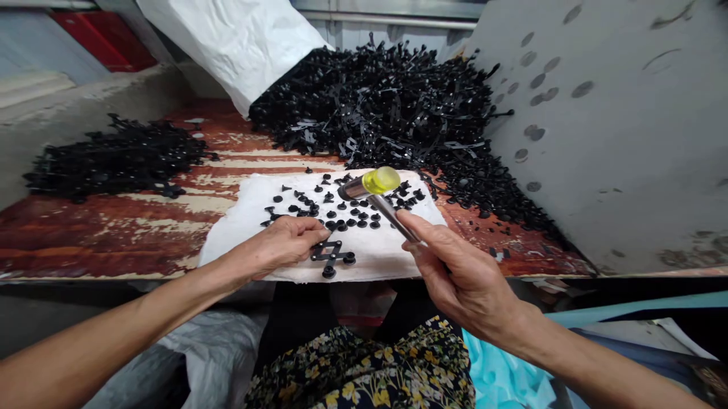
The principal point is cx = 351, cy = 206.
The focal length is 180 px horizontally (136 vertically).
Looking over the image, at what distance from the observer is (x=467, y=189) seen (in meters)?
0.350

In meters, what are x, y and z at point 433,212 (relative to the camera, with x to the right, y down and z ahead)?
(0.135, 0.014, 0.290)

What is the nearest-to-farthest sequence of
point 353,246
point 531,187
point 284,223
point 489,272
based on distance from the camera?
point 489,272
point 284,223
point 353,246
point 531,187

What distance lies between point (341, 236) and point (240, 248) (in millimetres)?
134

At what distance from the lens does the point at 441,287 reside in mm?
138

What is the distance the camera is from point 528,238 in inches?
11.30

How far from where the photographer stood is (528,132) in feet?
1.121

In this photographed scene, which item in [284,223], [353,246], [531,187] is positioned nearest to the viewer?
[284,223]

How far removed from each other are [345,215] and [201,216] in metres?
0.242

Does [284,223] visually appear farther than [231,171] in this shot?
No

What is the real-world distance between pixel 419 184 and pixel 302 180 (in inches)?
8.75

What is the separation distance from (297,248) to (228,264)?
57 mm

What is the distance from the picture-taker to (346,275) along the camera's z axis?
0.757ft

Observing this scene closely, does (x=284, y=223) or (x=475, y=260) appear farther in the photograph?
(x=284, y=223)

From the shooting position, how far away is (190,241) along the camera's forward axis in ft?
0.879

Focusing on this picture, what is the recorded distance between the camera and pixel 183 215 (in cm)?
30.0

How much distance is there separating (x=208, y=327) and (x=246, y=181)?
1.584 ft

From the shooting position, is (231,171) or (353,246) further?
(231,171)

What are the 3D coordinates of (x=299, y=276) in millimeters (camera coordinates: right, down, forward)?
(-66, 118, 225)

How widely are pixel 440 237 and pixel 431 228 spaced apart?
0.034ft

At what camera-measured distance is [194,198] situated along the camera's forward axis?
0.326 metres

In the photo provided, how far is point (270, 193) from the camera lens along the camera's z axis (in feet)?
1.019

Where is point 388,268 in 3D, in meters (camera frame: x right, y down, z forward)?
(0.049, 0.108, 0.233)
